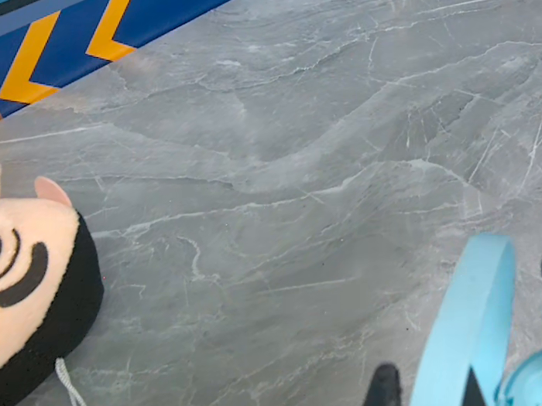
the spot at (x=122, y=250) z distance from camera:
16 in
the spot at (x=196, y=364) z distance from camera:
14 in
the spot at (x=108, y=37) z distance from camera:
24 in
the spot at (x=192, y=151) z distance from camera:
19 in
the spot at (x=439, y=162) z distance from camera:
16 in
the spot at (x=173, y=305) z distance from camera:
15 in
